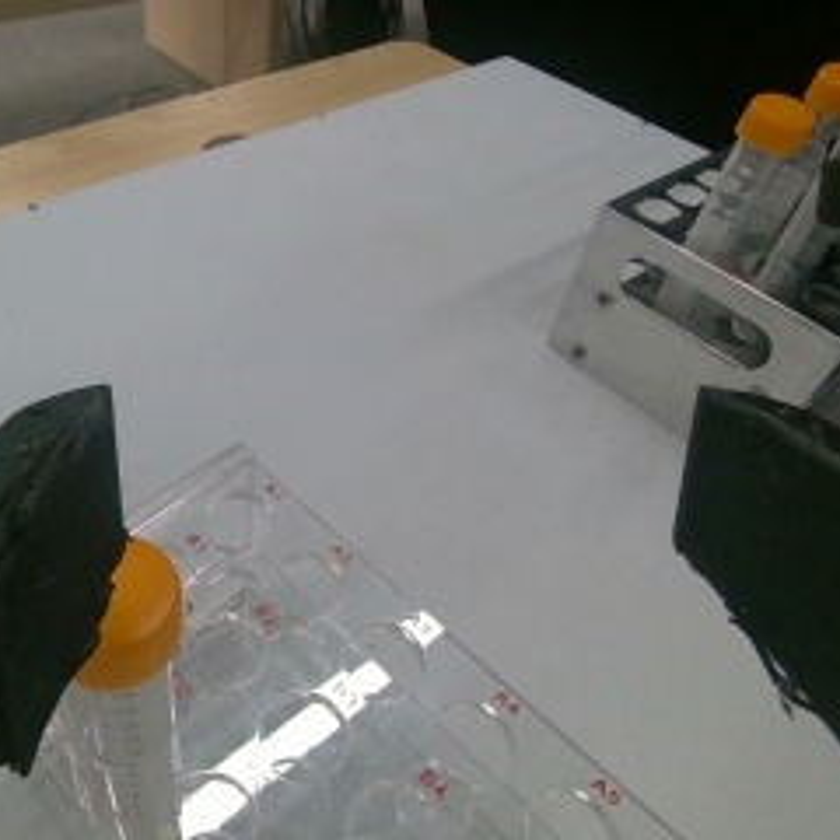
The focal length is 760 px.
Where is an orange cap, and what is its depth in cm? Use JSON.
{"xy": [145, 617], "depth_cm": 10.5}
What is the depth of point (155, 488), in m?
0.27
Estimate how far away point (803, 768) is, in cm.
22.6
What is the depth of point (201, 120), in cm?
51.0
